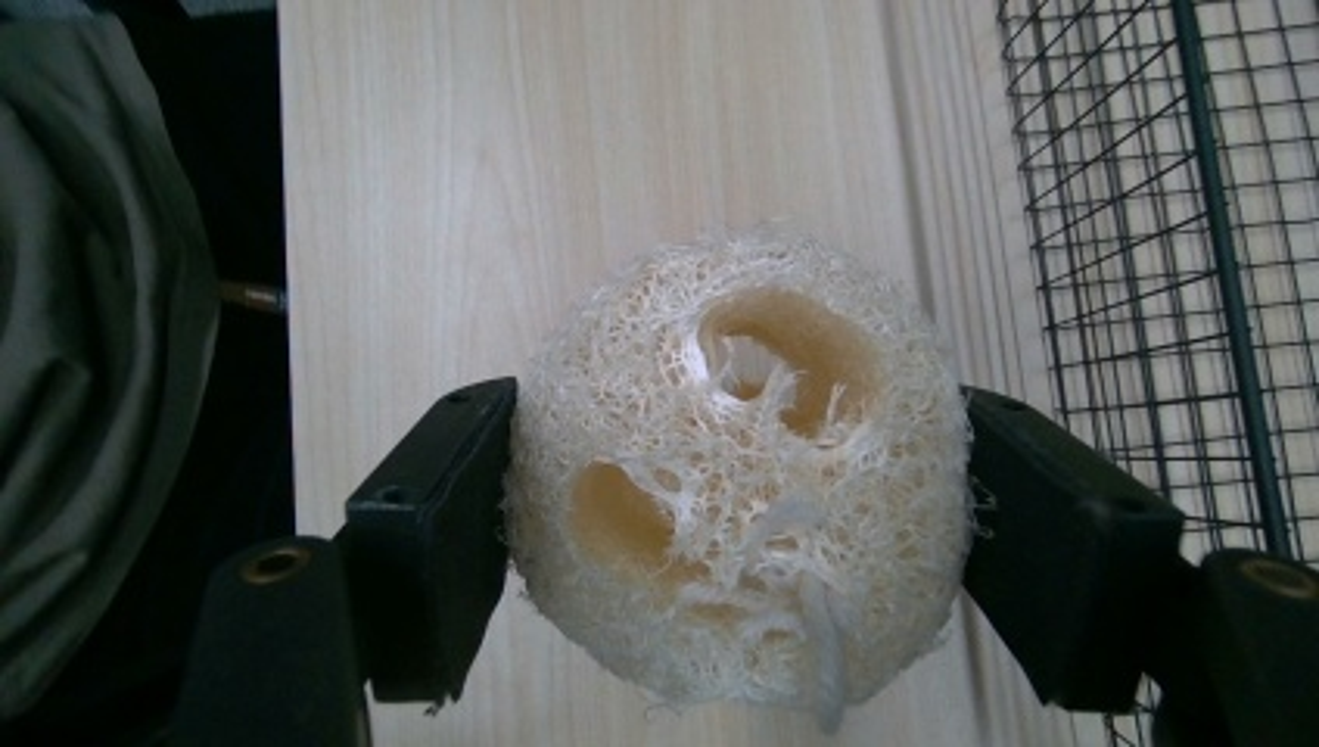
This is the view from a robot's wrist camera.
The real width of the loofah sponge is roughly 52 millimeters.
